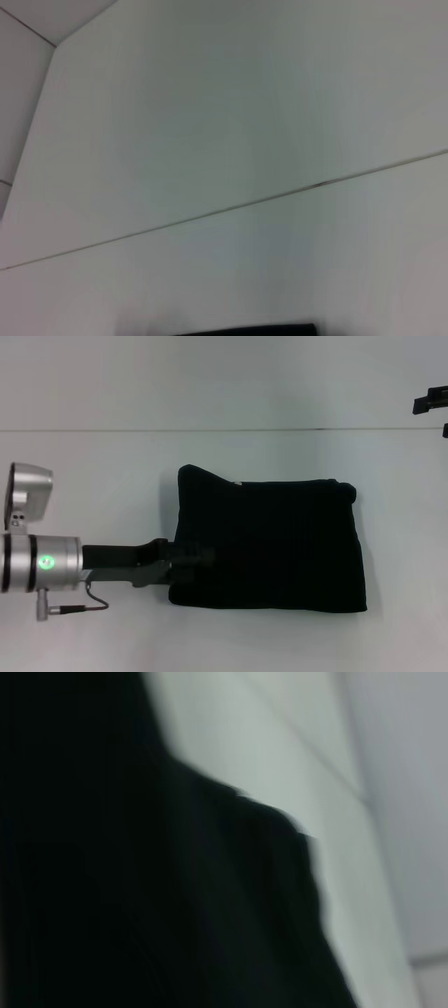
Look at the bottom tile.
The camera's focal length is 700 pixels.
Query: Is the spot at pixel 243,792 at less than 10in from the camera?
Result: no
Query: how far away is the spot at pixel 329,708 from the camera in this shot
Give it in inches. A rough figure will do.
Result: The camera is 33in from the spot at pixel 329,708.
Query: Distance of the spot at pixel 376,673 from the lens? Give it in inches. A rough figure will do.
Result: I'd estimate 37in.
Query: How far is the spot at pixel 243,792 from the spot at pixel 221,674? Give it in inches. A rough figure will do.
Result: Somewhere around 4in.
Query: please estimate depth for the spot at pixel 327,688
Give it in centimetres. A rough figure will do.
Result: Roughly 85cm.
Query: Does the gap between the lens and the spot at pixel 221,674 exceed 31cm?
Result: yes
